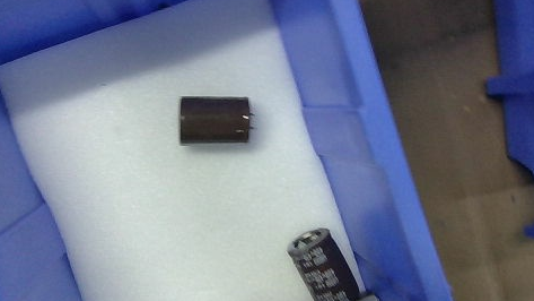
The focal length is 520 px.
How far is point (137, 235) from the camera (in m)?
0.342
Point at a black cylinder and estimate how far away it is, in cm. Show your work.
Location: (210, 119)
Edge pixels: (180, 120), (250, 120)
Apparent size = 250 - 180 = 70 px
True size: about 4.2 cm
Depth = focal length * true size / apparent size = 520 * 4.2 / 70 = 31.2 cm
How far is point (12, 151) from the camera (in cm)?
31.2
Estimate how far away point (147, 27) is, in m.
0.334
